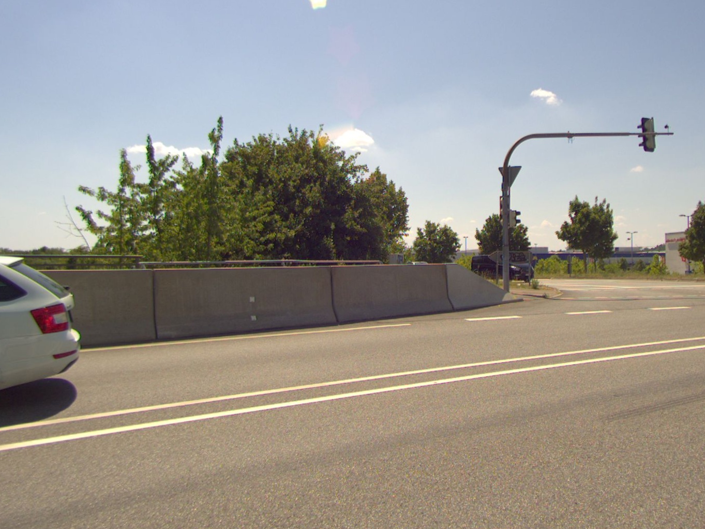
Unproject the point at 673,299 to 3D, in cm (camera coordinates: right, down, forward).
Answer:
(925, 98, 1409)

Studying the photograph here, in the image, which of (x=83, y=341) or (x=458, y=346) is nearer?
(x=83, y=341)

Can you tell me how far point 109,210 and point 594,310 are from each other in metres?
12.1

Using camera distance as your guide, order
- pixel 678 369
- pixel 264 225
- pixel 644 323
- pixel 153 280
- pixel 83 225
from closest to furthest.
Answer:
pixel 678 369, pixel 153 280, pixel 644 323, pixel 83 225, pixel 264 225

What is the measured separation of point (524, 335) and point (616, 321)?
2.93m

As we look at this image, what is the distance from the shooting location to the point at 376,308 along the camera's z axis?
1141cm

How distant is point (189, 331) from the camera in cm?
898

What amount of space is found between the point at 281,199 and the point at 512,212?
28.5 feet

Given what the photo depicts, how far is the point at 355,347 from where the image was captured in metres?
7.50

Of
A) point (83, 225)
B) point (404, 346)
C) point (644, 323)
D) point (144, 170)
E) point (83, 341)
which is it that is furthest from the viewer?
point (144, 170)

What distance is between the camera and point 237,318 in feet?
31.6

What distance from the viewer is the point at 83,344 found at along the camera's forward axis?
5185mm

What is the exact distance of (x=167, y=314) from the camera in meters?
9.09

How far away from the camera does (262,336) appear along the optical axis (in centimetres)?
856

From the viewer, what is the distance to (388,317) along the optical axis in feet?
35.0

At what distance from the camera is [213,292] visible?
9.58 metres

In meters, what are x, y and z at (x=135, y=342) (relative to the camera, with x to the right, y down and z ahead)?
(-2.30, 0.80, 5.59)

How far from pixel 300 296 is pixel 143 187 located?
241 inches

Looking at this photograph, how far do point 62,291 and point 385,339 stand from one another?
453cm

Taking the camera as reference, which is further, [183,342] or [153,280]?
[153,280]

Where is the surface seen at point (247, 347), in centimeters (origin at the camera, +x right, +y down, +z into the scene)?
(-154, 117, 767)

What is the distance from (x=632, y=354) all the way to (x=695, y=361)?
78 cm

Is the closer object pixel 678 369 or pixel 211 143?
pixel 678 369
